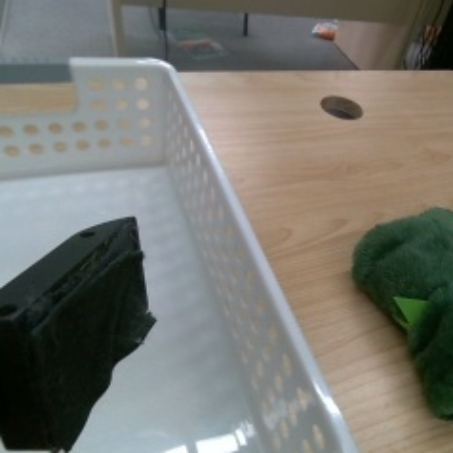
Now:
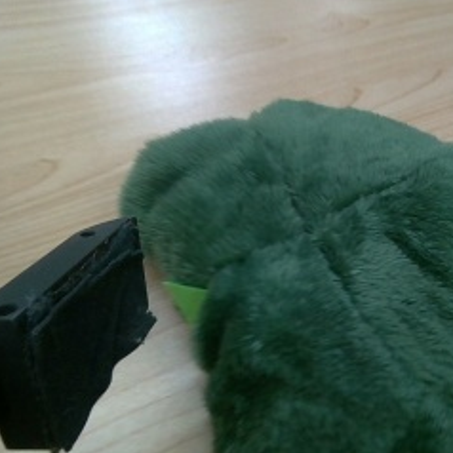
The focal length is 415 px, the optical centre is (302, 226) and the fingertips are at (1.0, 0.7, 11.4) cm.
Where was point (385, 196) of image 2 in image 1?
out of view
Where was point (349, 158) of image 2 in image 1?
out of view
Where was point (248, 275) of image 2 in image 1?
[451, 292]
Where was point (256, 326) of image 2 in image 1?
out of view
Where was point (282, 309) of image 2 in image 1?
out of view
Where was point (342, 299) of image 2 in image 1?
out of view
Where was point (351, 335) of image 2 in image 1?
out of view
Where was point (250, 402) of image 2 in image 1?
out of view
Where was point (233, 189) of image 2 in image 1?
[433, 252]
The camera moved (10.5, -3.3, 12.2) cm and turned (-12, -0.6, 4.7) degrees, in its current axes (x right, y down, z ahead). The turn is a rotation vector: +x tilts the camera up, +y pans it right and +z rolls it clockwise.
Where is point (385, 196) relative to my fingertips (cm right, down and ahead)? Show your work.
Match in image 1: out of view, so can't triangulate
Estimated depth ≈ 12.4 cm
Right of the camera = (x - centre x) * depth / focal length = (385 - 302) * 12.4 / 415 = 2.5 cm
Down from the camera = (y - centre y) * depth / focal length = (196 - 226) * 12.4 / 415 = -0.9 cm
From the fingertips = (right, down, depth) - fingertips = (2.5, -0.9, 12.4) - (1.0, 0.7, 11.4) = (1.5, -1.6, 1.0) cm
Between the fingers? maybe
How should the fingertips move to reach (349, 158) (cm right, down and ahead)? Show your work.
Match in image 1: out of view, so can't triangulate
Estimated depth ≈ 13.6 cm
Right of the camera = (x - centre x) * depth / focal length = (349 - 302) * 13.6 / 415 = 1.5 cm
Down from the camera = (y - centre y) * depth / focal length = (158 - 226) * 13.6 / 415 = -2.2 cm
From the fingertips = (right, down, depth) - fingertips = (1.5, -2.2, 13.6) - (1.0, 0.7, 11.4) = (0.5, -2.9, 2.2) cm
Between the fingers? no
